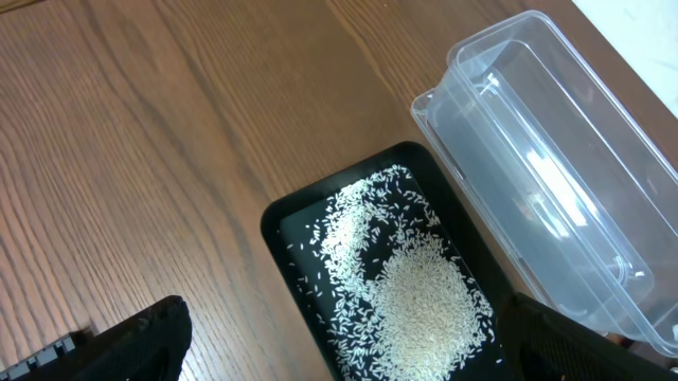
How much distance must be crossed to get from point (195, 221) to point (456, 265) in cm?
26.9

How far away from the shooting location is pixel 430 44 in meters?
0.444

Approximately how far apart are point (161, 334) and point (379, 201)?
300 millimetres

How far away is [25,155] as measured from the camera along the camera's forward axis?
0.329 m

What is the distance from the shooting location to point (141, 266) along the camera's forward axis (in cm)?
31.6

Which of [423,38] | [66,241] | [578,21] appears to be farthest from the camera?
[578,21]

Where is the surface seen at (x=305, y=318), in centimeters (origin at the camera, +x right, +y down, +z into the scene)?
(-3.3, 11.8, 31.9)

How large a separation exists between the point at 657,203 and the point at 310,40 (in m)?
0.409

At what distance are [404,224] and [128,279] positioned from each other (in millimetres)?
270

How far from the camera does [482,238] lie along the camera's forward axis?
1.241ft

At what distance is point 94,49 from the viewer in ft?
1.217

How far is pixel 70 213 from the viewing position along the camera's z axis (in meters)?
0.320

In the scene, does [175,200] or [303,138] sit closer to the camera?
[175,200]

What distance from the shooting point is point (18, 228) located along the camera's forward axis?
31.0 cm

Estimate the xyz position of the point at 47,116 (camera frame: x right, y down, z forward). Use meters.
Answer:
(-0.296, -0.075, 0.343)

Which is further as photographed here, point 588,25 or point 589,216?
point 588,25

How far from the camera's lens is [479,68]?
399 millimetres

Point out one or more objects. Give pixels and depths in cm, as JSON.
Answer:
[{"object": "rice", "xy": [424, 303], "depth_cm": 34.5}]
